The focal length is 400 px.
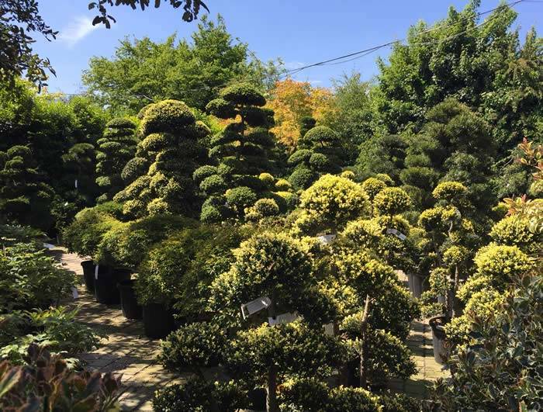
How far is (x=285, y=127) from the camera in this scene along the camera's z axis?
16.4 meters

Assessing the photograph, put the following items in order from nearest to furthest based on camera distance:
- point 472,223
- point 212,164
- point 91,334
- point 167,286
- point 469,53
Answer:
point 91,334 < point 167,286 < point 472,223 < point 212,164 < point 469,53

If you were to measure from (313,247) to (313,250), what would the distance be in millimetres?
29

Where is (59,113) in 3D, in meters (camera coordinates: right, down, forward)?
(-7.62, -3.31, 14.32)

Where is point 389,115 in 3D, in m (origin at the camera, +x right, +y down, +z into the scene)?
(4.25, -3.26, 14.44)

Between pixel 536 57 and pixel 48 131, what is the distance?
51.2 ft

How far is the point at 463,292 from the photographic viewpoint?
4.02 meters

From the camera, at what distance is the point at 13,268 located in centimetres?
374

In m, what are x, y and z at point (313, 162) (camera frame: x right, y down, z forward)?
(0.98, -1.01, 9.26)

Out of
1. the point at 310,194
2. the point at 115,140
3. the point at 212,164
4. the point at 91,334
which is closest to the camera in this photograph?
the point at 91,334

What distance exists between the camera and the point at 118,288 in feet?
20.6

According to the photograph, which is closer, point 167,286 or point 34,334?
point 34,334

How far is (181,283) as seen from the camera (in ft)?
14.8

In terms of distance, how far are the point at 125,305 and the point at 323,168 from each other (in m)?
5.36

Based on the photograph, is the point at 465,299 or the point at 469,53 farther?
the point at 469,53

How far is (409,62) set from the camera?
568 inches

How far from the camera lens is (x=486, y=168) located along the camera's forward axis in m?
8.12

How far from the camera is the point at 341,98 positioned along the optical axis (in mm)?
18469

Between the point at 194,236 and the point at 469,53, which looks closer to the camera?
the point at 194,236

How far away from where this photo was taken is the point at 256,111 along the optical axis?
7.38 m

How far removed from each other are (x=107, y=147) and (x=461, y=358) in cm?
993

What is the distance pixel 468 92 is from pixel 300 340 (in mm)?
12820

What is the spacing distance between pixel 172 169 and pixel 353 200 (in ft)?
15.6
